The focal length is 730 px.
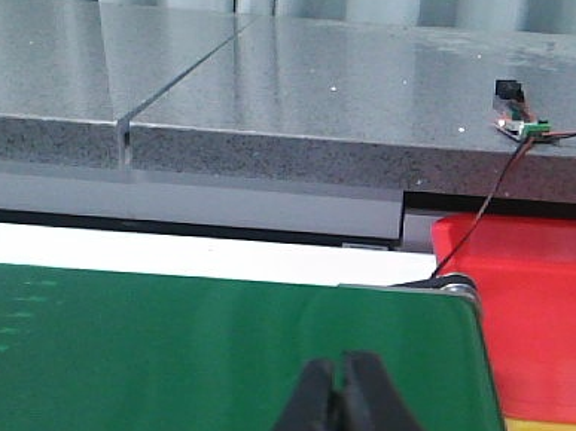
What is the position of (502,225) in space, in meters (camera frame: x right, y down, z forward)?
(0.169, 0.008, 0.570)

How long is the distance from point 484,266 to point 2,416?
0.38 meters

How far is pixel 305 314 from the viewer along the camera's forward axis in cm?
37.2

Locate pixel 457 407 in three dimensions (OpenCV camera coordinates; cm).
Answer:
(7.1, 8.1, 30.5)

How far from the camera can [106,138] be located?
0.58 metres

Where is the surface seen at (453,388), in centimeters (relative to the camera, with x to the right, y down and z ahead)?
(7.2, 7.6, 31.7)

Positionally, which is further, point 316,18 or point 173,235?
point 316,18

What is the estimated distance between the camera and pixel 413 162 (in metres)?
0.55

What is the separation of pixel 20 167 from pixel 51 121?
56 millimetres

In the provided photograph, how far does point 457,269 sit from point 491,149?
0.313ft

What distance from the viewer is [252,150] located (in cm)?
56.9

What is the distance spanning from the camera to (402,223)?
1.959 ft

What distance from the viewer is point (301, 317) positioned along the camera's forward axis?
0.37m

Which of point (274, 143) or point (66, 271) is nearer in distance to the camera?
point (66, 271)

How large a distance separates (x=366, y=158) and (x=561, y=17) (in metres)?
0.75

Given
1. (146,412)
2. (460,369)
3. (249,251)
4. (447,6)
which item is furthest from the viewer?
(447,6)

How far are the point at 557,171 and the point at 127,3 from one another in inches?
34.24

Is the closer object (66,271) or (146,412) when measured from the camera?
(146,412)

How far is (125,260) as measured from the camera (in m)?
0.57

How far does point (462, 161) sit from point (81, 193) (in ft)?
1.02

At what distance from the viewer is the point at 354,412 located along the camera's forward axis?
0.303ft

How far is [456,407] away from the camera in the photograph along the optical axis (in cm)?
30.5

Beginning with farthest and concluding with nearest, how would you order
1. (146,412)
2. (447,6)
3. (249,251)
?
1. (447,6)
2. (249,251)
3. (146,412)
